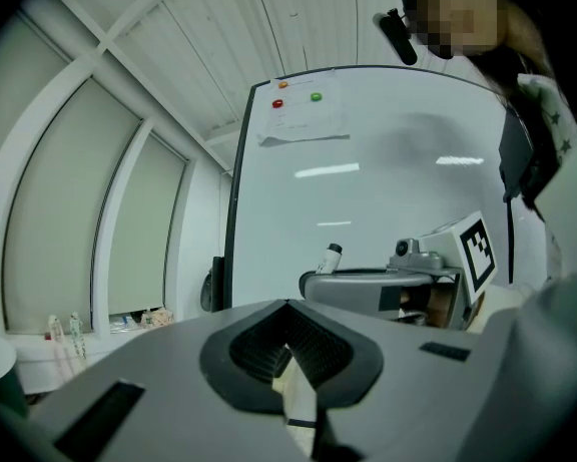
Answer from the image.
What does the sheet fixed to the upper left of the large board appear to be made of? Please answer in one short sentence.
The sheet appears to be made of paper.
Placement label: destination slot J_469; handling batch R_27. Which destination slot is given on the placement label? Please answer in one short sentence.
The destination slot is J_469.
The spot at x=329, y=260 and point x=224, y=155: distance?
around 230.9 cm
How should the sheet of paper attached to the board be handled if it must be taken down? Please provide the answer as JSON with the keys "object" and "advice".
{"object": "sheet of paper", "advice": "Support the sheet while removing the fasteners one at a time, and avoid pulling on it so that it does not tear."}
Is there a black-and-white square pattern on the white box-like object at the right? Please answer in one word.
Yes
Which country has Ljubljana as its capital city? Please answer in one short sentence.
Ljubljana is the capital city of Slovenia.
Find the distance between the spot at x=329, y=260 and the camera.
around 13.4 cm
